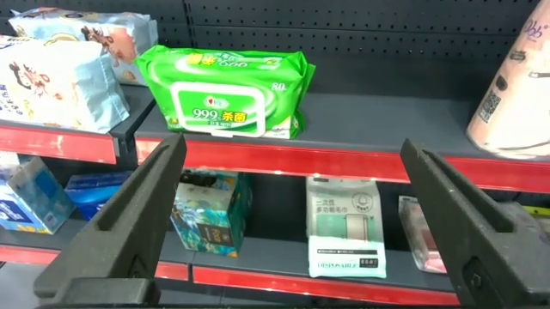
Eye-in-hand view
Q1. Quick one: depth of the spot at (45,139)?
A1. Approx. 397 mm

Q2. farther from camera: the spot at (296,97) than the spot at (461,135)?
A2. Nope

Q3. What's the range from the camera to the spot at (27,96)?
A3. Approx. 367 mm

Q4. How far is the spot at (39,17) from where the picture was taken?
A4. Approx. 439 mm

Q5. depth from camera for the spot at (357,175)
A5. Approx. 381 mm

